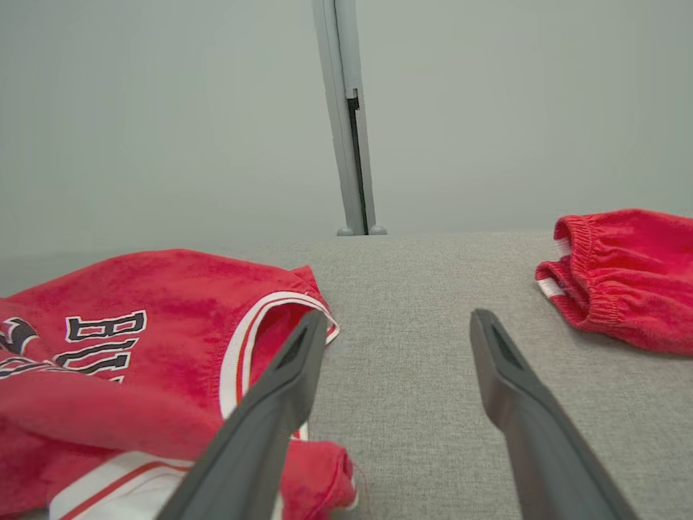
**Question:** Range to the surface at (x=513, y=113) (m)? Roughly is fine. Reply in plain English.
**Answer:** From where the picture was taken, the surface at (x=513, y=113) is about 0.63 m away.

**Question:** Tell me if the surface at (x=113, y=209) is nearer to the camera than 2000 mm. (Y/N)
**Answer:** Y

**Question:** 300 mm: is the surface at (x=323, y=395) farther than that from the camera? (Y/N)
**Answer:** N

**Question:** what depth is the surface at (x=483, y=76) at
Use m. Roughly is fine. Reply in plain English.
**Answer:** Seen from the camera, the surface at (x=483, y=76) lies at a depth of 0.62 m.

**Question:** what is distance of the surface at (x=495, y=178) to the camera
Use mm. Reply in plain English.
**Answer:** Seen from the camera, the surface at (x=495, y=178) lies at a depth of 687 mm.

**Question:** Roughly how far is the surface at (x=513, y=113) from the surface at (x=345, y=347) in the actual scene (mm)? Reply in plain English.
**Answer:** Taking depth into account, the surface at (x=513, y=113) and the surface at (x=345, y=347) are 586 mm apart.

